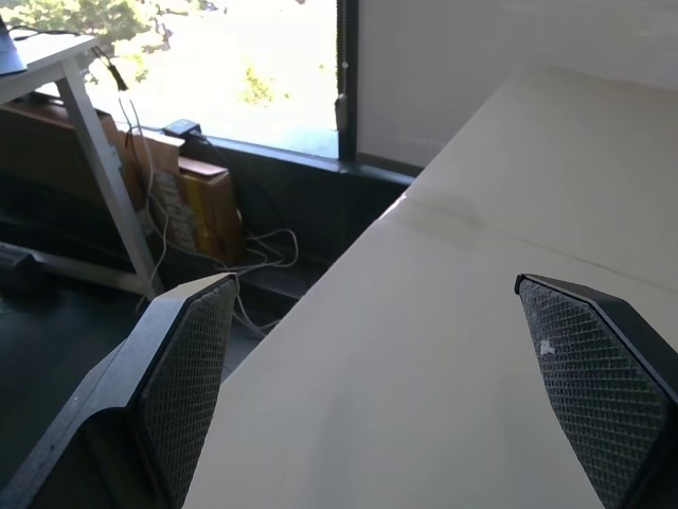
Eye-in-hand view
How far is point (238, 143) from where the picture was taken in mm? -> ~1027 millimetres
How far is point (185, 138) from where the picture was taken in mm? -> ~1055 millimetres
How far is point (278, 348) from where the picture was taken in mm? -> ~217 millimetres
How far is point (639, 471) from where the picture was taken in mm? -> ~64 millimetres
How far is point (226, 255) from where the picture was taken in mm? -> ~1160 millimetres
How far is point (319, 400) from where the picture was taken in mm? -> ~190 millimetres
